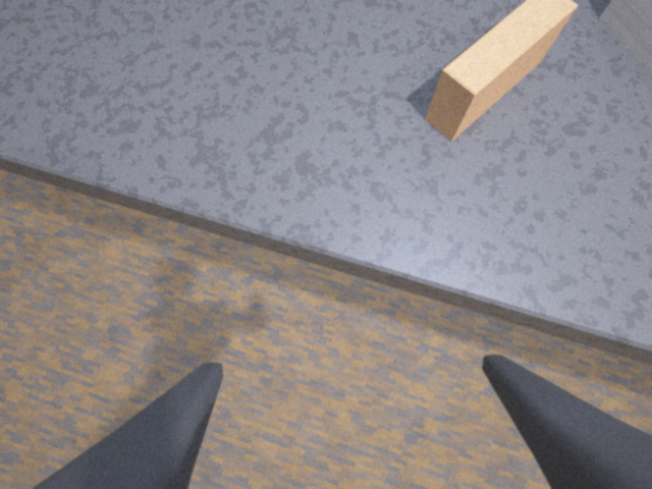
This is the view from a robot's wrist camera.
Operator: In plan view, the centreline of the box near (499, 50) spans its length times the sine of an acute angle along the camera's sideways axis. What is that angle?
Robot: ~50 degrees
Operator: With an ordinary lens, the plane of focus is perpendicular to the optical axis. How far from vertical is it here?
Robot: ~72 degrees
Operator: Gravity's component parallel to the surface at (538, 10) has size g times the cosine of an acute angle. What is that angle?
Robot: ~90 degrees
